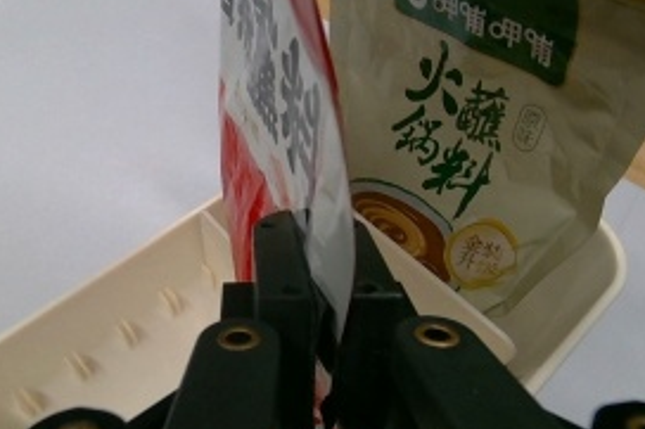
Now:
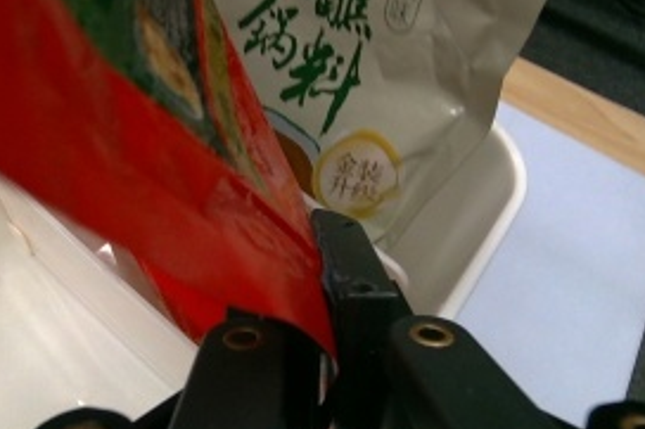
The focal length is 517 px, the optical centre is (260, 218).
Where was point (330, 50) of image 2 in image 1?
[466, 156]
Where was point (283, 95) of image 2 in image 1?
[424, 185]
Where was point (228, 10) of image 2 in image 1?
[385, 117]
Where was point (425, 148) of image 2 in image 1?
[541, 238]
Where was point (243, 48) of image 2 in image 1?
[394, 145]
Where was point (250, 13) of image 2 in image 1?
[402, 120]
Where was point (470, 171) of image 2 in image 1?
[579, 259]
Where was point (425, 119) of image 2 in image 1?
[542, 216]
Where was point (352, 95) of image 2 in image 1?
[481, 191]
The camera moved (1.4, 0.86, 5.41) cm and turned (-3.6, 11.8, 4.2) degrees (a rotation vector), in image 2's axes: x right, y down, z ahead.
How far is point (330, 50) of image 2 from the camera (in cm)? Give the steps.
Match in image 1: (466, 156)
Lens distortion: small
With the camera's turn undone = (466, 156) rotated by (3.6, -11.8, -4.2) degrees = (346, 117)
Shift in y = 117 - 50 = 67 px
Pixels from centre = 117 - 218 = -101 px
Depth = (focal length · move down - pixels from centre · move ahead) / shift = (517 · 0.86 - (-101) · 5.41) / 67 = (444.62 - (-546.41)) / 67 = 991.03 / 67 = 14.8 cm
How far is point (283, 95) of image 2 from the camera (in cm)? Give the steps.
Match in image 1: (424, 185)
Lens distortion: small
With the camera's turn undone = (424, 185) rotated by (3.6, -11.8, -4.2) degrees = (309, 146)
Shift in y = 146 - 95 = 51 px
Pixels from centre = 146 - 218 = -72 px
Depth = (focal length · move down - pixels from centre · move ahead) / shift = (517 · 0.86 - (-72) · 5.41) / 51 = (444.62 - (-389.52)) / 51 = 834.14 / 51 = 16.4 cm
